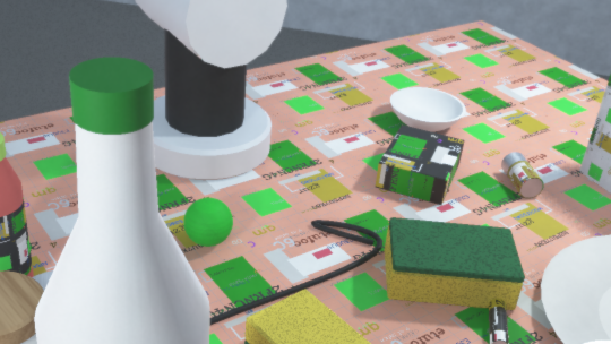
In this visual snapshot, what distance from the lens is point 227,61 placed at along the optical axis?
2.402ft

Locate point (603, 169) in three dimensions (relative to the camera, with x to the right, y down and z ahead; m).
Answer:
(0.312, -0.003, 0.832)

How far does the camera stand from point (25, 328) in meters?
0.447

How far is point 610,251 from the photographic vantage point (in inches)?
28.37

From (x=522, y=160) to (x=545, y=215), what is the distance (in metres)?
0.068

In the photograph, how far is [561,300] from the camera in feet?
2.149

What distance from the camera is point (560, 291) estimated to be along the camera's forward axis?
26.18 inches

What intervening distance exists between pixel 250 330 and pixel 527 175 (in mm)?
360

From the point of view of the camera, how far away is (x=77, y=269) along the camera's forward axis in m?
0.317

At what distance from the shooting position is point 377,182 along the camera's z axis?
31.38 inches

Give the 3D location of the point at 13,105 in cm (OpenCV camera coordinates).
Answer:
(-101.1, -22.9, 274.4)

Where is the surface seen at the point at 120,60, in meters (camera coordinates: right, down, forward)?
(-0.070, -0.042, 0.301)

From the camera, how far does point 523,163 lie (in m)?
0.816

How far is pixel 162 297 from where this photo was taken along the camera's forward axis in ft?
1.062
